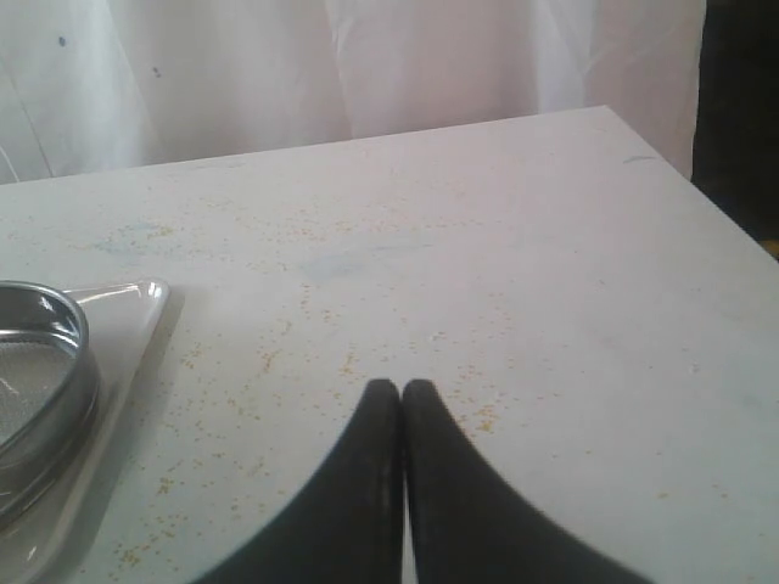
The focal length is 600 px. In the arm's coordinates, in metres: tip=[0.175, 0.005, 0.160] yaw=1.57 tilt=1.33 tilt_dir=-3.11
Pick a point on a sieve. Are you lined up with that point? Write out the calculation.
Sieve: at (50, 374)
Where the gripper would land if it went straight down: below the image
Error right in the image: about -0.236 m
Error up in the image: about 0.207 m
Image right, in the arm's axes = (cos(yaw), sin(yaw)) = (cos(1.57), sin(1.57)) = (0.001, 1.000)
Image up, in the arm's axes = (-sin(yaw), cos(yaw)) = (-1.000, 0.001)
Move = error right * image right + error up * image up = -0.236 * (0.001, 1.000) + 0.207 * (-1.000, 0.001) = (-0.207, -0.236) m
Target = tip + move = (0.175, 0.005) + (-0.207, -0.236) = (-0.032, -0.231) m
Length of the move = sqrt((-0.207)^2 + (-0.236)^2) = 0.314 m
Lined up (within 0.02 m)? 0.314 >= 0.02, so no
